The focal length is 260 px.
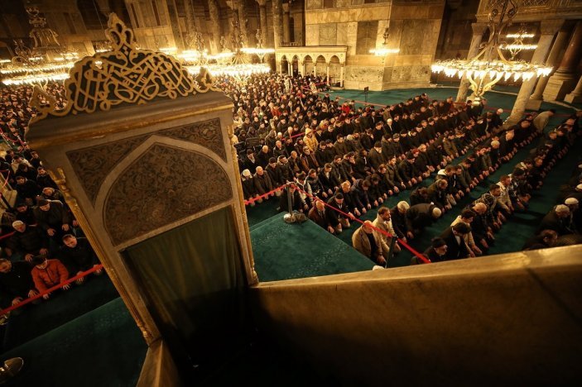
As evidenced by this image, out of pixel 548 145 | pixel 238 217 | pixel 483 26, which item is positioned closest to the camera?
pixel 238 217

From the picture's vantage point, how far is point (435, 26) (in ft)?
57.6

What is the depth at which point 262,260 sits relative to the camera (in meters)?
4.25

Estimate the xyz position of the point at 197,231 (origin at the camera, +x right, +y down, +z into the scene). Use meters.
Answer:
(-0.90, 0.36, 2.54)

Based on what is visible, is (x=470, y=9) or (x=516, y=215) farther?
(x=470, y=9)

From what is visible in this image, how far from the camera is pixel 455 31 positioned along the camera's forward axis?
20.3 meters

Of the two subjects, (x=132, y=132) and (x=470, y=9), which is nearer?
(x=132, y=132)

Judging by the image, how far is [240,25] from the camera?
2503 cm

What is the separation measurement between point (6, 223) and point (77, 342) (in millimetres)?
4684

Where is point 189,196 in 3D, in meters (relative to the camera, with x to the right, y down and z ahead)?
(-0.90, 0.03, 2.35)

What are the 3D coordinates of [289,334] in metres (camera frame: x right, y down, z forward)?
(-0.02, 1.50, 2.80)

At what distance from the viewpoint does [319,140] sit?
32.5 feet

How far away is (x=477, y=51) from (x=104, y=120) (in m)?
14.8

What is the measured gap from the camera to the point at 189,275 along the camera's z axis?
8.63ft

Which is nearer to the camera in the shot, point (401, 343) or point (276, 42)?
point (401, 343)

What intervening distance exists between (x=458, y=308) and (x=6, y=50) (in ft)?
127

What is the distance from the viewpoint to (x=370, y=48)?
18.4 m

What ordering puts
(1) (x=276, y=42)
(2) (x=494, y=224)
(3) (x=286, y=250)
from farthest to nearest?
1. (1) (x=276, y=42)
2. (2) (x=494, y=224)
3. (3) (x=286, y=250)

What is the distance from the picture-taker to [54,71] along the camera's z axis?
13.7 m

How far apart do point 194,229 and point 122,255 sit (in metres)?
0.60

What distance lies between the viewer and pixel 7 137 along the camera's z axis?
12586mm

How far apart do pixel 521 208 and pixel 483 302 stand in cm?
653

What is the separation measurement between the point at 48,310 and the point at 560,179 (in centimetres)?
1196
